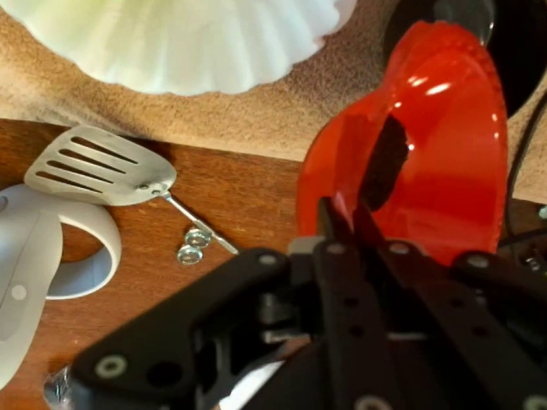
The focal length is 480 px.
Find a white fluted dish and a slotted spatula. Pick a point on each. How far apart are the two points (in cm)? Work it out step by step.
White fluted dish: at (214, 35), depth ~ 22.2 cm
Slotted spatula: at (93, 168), depth ~ 28.0 cm
Difference across the image ~ 9.7 cm
Depth difference = 28.0 - 22.2 = 5.8 cm
Distance = sqrt(difference across the image**2 + depth difference**2) = sqrt(9.7**2 + 5.8**2) = 11.3 cm
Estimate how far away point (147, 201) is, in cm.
33.8
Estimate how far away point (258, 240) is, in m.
0.376
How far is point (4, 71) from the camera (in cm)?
25.3
